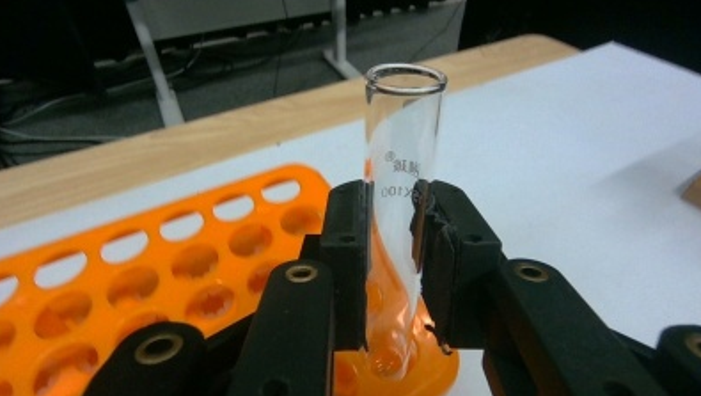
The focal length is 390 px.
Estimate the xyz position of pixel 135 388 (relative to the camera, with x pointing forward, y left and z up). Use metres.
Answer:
(0.052, 0.029, -0.026)

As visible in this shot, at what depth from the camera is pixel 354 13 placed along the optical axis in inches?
82.93

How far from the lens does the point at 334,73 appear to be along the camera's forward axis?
1726mm

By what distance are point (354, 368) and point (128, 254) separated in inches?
4.11

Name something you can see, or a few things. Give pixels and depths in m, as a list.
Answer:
- orange tube rack [114, 281]: 0.143 m

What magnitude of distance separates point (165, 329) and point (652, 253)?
0.250 metres

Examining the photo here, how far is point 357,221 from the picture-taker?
0.249 ft

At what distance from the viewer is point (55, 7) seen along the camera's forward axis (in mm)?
1138

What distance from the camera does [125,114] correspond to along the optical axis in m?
1.481

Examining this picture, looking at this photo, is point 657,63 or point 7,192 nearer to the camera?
point 7,192

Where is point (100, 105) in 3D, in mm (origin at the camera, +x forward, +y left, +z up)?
(1528, 986, 364)

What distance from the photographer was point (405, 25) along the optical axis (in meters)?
2.139

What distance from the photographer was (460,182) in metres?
0.257

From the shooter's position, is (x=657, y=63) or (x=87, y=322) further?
(x=657, y=63)

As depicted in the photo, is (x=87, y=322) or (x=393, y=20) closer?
(x=87, y=322)

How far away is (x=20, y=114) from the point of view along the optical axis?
57.96 inches

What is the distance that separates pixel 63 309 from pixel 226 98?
1.546m

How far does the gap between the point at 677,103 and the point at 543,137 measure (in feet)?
0.483
